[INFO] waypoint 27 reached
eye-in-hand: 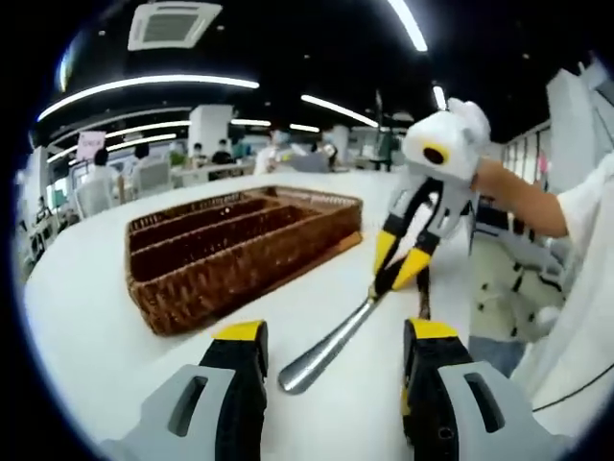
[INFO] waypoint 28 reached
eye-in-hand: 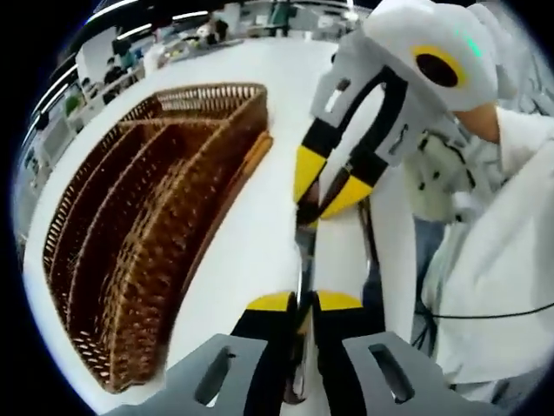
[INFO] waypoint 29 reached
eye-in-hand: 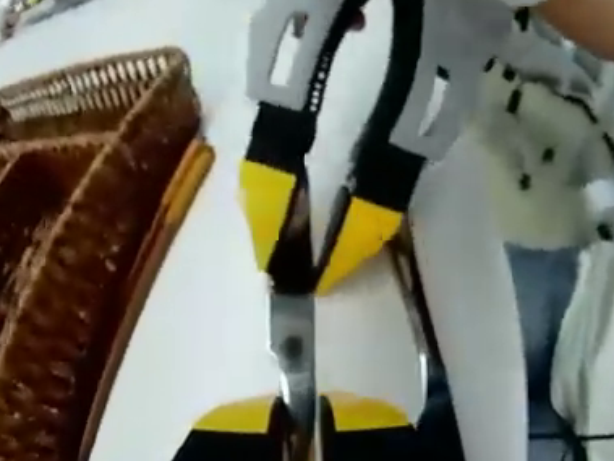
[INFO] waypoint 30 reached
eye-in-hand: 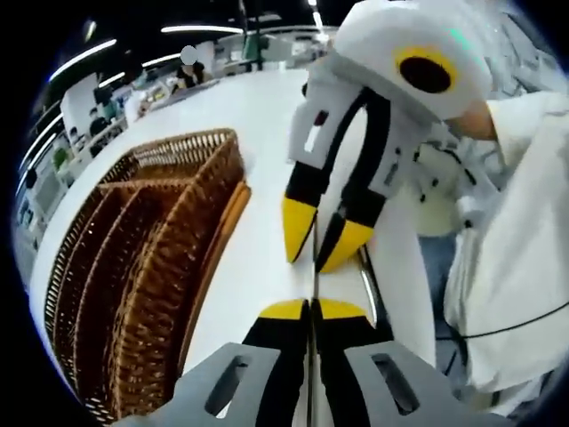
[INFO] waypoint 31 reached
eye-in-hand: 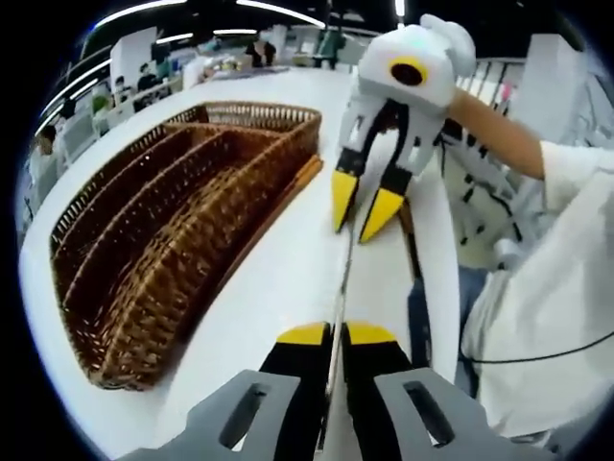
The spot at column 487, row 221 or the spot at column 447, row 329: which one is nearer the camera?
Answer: The spot at column 447, row 329
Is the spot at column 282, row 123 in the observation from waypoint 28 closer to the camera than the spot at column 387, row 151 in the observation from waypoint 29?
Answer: No
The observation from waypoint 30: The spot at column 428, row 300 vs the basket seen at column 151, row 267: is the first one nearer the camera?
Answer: No
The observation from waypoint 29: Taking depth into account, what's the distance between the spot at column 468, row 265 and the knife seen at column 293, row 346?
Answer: 3.7 inches
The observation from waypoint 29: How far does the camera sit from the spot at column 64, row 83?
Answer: 8.5 inches
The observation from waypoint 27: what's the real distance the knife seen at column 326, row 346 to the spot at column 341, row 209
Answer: 7.6 inches
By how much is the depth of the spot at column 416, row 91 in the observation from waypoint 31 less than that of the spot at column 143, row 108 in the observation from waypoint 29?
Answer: 1.6 inches
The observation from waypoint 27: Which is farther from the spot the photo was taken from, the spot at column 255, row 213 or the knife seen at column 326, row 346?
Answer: The spot at column 255, row 213
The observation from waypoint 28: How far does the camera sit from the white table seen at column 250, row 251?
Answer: 5.5 inches
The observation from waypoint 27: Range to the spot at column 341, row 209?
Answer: 11.2 inches
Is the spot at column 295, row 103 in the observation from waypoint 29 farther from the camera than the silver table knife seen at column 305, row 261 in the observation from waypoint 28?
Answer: No
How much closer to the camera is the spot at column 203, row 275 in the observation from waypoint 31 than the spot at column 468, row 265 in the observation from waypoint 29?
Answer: 1.5 inches
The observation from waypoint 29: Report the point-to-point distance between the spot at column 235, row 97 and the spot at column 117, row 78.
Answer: 3.8 inches
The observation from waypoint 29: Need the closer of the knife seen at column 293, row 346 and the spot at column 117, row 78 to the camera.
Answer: The knife seen at column 293, row 346
